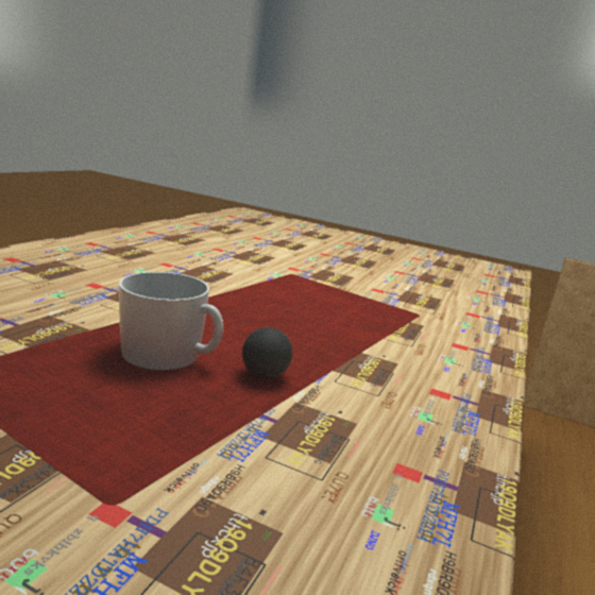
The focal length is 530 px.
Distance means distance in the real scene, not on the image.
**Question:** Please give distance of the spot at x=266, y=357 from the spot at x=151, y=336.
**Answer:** about 12.3 centimeters

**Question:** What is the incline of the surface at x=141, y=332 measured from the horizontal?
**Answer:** about 86°

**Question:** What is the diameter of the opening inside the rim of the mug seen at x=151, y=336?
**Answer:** about 9.3 centimeters

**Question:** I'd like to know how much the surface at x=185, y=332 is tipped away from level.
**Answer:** about 86°

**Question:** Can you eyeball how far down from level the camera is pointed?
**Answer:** about 18°

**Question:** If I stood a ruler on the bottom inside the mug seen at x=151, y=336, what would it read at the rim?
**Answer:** about 8.0 centimeters

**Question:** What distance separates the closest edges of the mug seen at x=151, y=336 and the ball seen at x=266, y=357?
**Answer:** about 2.5 centimeters

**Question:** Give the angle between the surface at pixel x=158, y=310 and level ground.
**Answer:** about 89°

